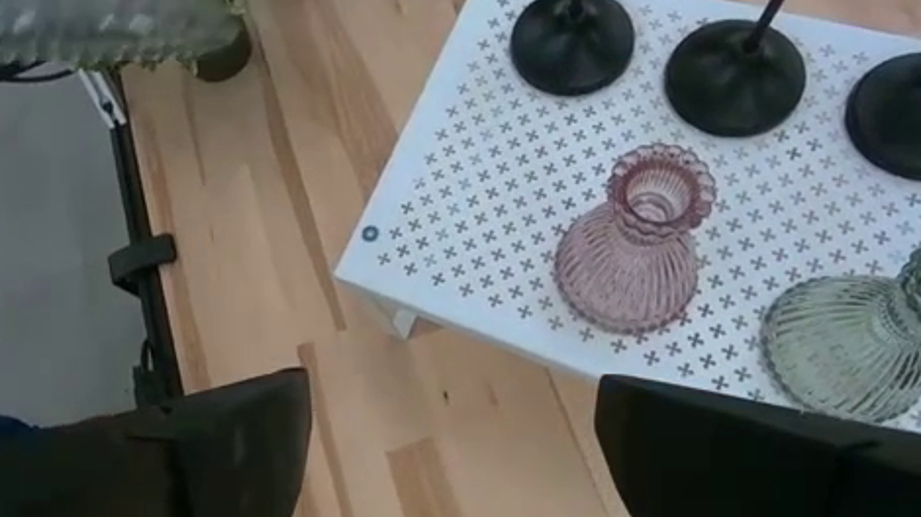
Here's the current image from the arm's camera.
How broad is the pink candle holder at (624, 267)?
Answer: 56 millimetres
